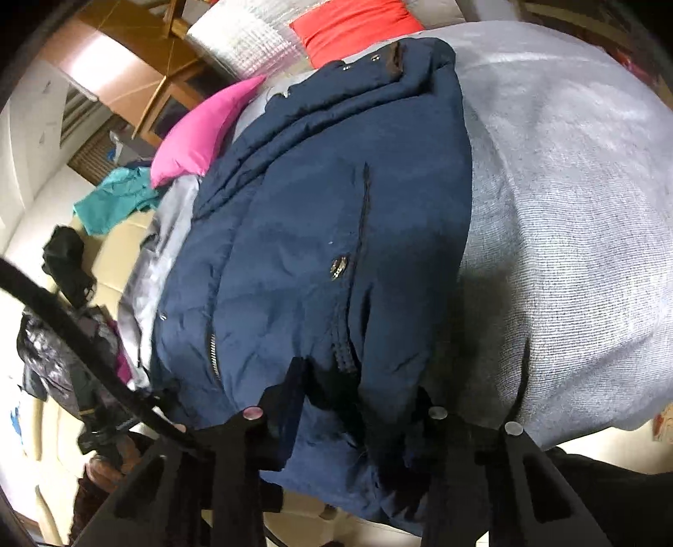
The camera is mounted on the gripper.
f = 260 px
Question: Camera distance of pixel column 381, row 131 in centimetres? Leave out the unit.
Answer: 18.2

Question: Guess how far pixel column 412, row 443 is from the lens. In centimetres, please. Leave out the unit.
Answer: 7.0

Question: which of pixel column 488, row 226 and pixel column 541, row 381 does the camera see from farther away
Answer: pixel column 488, row 226

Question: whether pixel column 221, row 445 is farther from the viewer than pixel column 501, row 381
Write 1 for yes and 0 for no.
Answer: 0

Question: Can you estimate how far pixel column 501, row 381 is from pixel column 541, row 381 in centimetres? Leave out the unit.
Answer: 1.9

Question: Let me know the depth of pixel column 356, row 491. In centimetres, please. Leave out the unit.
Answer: 9.9

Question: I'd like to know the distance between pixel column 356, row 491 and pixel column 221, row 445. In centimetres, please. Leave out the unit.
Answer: 8.7

